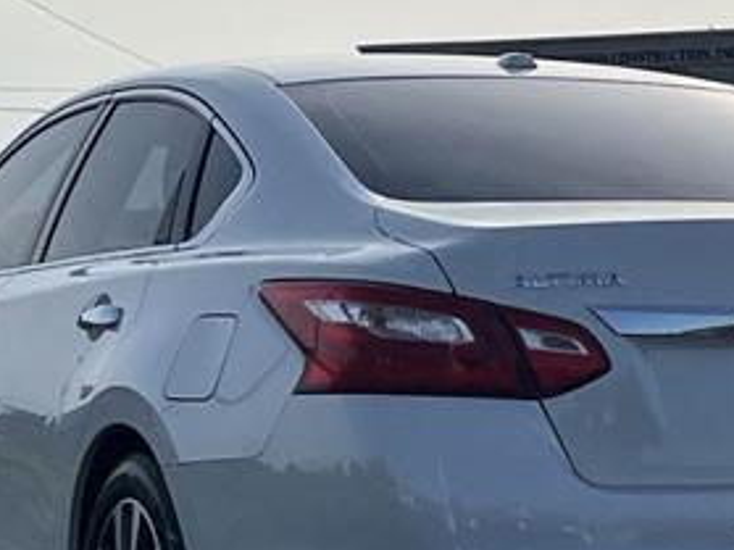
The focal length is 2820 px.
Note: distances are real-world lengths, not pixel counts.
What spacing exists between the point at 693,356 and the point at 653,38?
5598 centimetres

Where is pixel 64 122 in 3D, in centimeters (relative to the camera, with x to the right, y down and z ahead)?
(-79, -40, 748)

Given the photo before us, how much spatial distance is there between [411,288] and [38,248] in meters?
2.10

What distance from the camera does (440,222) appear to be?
5.54 m

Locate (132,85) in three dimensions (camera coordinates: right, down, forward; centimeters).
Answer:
(-58, -47, 706)

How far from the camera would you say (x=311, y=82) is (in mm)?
6481

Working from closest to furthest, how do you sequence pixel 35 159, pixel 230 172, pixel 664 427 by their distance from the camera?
pixel 664 427, pixel 230 172, pixel 35 159

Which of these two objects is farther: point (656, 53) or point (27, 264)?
point (656, 53)

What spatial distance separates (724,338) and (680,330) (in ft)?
0.31

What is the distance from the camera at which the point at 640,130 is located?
21.0 feet

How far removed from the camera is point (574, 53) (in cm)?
6017

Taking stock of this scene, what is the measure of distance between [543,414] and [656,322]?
292mm

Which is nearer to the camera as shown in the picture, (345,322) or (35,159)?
(345,322)

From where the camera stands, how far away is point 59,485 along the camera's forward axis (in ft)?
21.2

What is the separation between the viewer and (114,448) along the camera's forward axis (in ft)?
20.4

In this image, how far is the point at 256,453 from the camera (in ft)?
18.1

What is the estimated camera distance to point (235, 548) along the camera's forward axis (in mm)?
5586

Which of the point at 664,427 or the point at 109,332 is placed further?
the point at 109,332

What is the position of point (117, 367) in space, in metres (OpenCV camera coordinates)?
(-0.54, 0.20, 6.16)

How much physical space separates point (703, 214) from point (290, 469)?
0.97 meters

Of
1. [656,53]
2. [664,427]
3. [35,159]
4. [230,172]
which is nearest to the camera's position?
[664,427]

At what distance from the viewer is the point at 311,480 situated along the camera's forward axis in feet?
17.6

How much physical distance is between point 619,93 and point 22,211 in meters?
1.73
